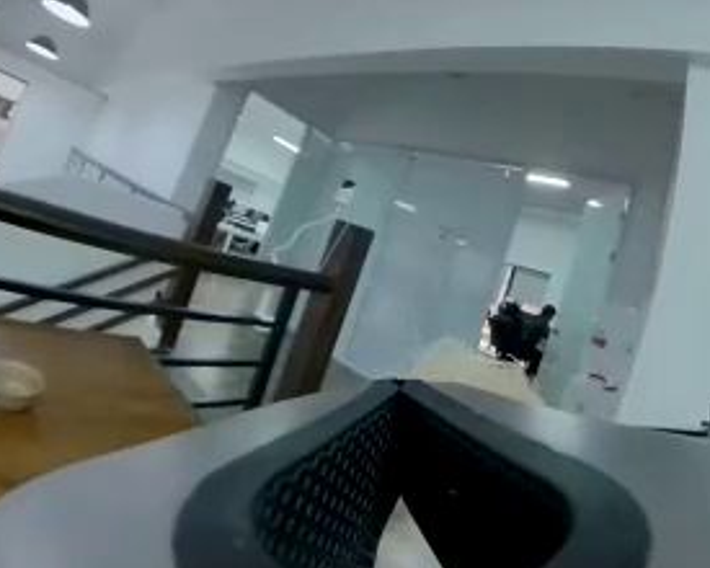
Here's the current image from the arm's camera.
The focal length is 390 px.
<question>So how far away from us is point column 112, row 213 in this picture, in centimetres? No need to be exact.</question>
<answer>234 centimetres</answer>
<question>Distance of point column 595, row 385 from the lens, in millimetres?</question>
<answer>2108 millimetres</answer>
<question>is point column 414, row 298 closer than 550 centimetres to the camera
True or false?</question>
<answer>true</answer>
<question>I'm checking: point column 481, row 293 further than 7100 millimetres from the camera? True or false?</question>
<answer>false</answer>
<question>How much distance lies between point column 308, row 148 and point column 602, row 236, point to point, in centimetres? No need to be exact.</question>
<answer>335 centimetres</answer>
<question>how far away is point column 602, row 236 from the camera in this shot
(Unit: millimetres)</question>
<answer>2908 millimetres</answer>
